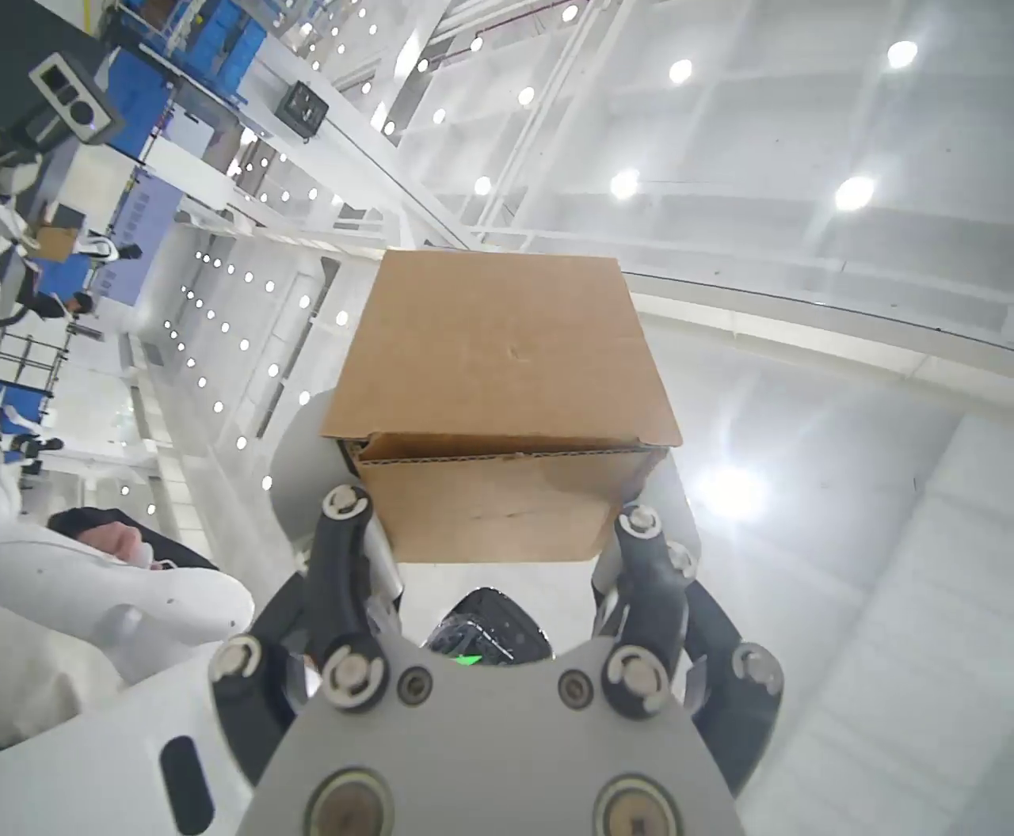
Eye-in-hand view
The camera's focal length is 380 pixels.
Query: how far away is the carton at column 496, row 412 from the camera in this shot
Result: 9.1 centimeters.
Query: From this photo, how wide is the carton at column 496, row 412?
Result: 8.4 centimeters.
